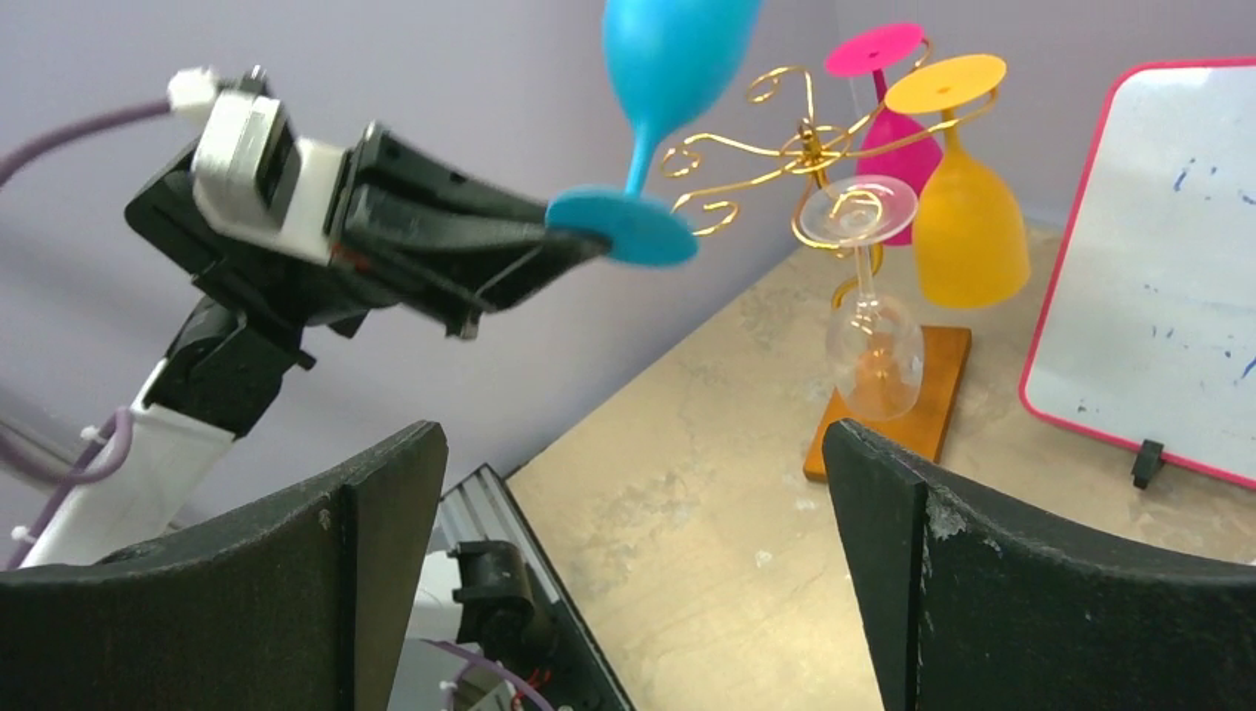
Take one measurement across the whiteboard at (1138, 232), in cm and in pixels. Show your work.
Physical span ≈ 30.2 cm
Edge pixels: (1138, 68), (1138, 446)
Span in the image = 446 − 68 = 378 px
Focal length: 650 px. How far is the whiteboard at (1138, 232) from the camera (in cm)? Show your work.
Depth = focal length × physical span ÷ span in the image = 650 × 30.2 ÷ 378 = 51.9 cm
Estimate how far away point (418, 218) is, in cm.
30.1
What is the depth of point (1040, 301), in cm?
69.7
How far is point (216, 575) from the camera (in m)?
0.069
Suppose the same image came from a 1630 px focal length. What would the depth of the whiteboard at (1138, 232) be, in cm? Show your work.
Depth = focal length × physical span ÷ span in the image = 1630 × 30.2 ÷ 378 = 130.2 cm
